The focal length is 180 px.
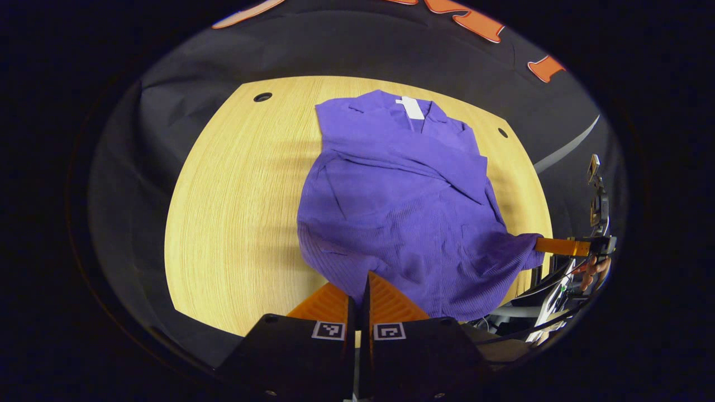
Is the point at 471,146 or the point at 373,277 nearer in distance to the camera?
the point at 373,277

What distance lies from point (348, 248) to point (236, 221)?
0.215 meters

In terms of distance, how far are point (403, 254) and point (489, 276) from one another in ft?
0.596

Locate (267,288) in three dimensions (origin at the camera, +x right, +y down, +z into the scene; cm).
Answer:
(-15.0, 15.8, 24.0)

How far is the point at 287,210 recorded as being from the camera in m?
0.294

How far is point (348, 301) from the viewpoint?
0.100 meters

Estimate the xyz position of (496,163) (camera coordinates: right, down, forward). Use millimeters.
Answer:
(420, -144, 404)

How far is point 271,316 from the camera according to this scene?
0.069 metres

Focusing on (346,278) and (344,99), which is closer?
(346,278)

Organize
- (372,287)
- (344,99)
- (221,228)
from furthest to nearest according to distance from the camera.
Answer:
(344,99), (221,228), (372,287)

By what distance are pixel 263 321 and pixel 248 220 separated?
0.863 ft

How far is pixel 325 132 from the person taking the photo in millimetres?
355

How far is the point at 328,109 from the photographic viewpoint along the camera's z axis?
38.6 centimetres

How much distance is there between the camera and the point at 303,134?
361mm

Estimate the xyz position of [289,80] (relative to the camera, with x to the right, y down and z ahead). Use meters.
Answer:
(-0.242, -0.503, 0.447)

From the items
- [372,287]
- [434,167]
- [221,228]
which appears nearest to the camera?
[372,287]

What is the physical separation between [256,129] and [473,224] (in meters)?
0.563

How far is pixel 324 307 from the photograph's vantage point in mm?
91

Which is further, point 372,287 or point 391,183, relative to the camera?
point 391,183

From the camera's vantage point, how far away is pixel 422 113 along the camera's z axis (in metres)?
0.432

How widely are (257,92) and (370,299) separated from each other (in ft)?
2.246

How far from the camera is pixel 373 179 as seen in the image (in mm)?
323

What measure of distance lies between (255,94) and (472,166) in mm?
694
